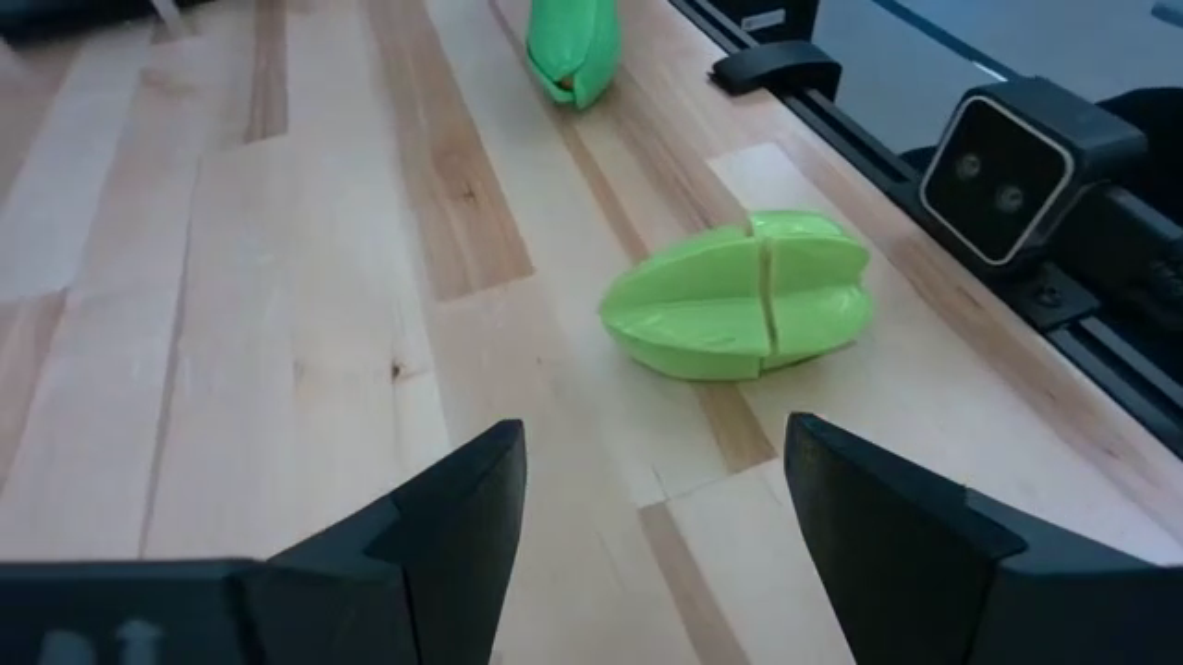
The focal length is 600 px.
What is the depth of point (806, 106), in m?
0.29
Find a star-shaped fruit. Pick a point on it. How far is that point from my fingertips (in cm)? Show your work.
Where the fingertips would meet: pixel (653, 443), depth: about 11.0 cm
Star-shaped fruit: pixel (740, 305), depth: about 17.1 cm
Ahead = object depth - fingertip depth = 17.1 - 11.0 = 6.1 cm
Right of the fingertips: about 3.1 cm
Down from the fingertips: about -2.9 cm
Total distance = sqrt(ahead^2 + right^2 + down^2) = sqrt(6.1^2 + 3.1^2 + (-2.9)^2) = 7.4 cm
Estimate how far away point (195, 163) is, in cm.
29.7
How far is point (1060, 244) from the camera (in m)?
0.19
